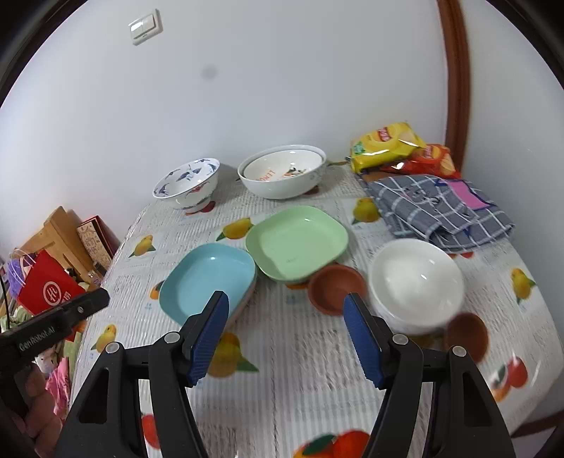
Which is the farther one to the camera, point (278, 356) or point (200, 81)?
point (200, 81)

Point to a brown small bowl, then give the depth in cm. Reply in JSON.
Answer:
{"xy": [336, 287], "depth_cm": 27.7}

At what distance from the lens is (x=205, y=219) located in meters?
0.456

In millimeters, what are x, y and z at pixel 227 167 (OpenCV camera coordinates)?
(-164, -201, 561)

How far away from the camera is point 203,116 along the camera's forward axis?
461mm

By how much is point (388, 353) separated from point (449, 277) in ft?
0.699

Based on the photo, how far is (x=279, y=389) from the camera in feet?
0.657

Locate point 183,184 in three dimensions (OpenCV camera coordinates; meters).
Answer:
(-0.281, -0.153, 0.530)

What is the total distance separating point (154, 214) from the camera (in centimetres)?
52.1

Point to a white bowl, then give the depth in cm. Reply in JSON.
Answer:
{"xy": [417, 283], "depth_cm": 24.4}

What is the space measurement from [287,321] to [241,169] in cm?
35.7

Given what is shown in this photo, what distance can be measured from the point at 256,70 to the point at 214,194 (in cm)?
33.6

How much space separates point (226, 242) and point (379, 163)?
370 millimetres

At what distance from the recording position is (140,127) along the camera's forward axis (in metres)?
0.448

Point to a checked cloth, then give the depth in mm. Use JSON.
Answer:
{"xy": [440, 208], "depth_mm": 324}

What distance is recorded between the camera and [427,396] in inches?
6.11

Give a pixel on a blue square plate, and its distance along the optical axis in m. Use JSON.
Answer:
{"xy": [211, 278], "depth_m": 0.320}

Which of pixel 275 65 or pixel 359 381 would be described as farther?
pixel 275 65

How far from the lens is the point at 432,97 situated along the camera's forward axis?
41.6 centimetres

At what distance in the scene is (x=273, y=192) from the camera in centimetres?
41.8

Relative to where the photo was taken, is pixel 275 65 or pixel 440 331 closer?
pixel 440 331

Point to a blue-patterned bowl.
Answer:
(188,185)

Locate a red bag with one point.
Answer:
[46,285]
